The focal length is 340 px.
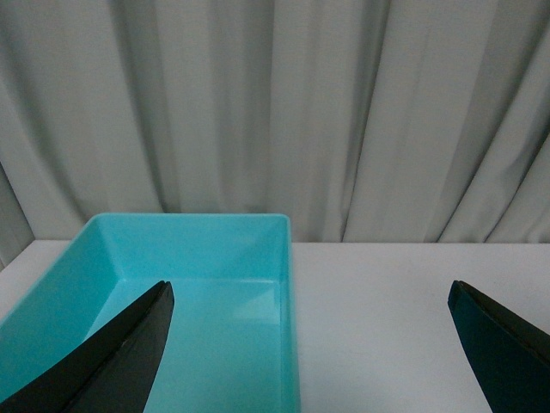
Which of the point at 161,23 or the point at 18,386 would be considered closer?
the point at 18,386

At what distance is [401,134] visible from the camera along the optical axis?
435 millimetres

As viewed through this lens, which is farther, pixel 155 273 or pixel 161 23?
pixel 155 273

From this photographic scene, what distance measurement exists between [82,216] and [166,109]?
0.236 metres

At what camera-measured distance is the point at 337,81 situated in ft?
1.298

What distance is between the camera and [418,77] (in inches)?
15.52

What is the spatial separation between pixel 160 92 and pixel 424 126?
0.333 metres

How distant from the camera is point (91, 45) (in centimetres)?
37.6

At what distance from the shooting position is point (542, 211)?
0.515 m

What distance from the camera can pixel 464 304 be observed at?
3.71 inches

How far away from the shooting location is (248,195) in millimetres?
505

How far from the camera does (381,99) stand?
40.7 cm

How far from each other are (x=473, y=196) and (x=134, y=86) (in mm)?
487

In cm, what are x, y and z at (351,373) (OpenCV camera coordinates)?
(8.1, 17.1, 36.0)

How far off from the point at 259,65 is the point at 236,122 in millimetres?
75

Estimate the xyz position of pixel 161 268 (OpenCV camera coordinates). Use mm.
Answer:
(-153, 77, 461)

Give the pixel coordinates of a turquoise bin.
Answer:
[207,225]

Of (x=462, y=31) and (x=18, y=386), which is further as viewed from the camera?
(x=462, y=31)
